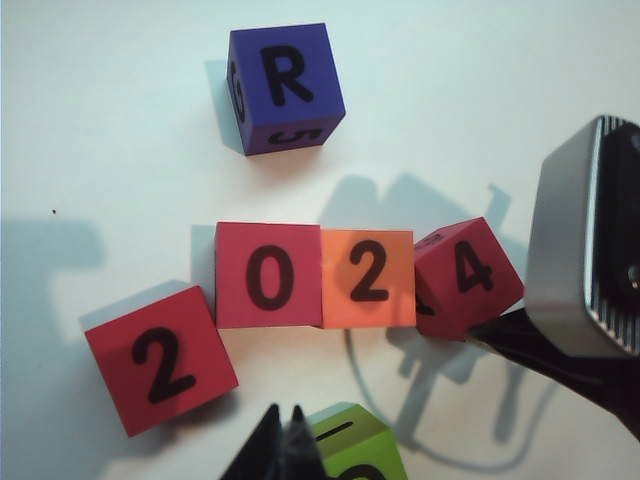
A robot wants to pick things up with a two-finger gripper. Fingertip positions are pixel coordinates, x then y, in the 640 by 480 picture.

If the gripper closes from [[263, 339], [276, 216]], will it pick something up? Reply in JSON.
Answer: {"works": true}

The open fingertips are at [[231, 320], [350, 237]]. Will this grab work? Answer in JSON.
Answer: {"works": false, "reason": "too_narrow"}

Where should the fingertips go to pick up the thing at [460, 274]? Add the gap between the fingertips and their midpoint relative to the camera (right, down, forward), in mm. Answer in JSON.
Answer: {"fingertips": [[298, 208], [326, 347]], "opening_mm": 79, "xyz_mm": [-9, 20, 254]}

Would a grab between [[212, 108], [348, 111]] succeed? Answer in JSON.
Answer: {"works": true}

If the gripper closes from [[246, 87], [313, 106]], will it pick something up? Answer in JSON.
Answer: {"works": false, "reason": "too_narrow"}

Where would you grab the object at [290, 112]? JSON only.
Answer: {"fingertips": [[206, 72], [349, 119]]}

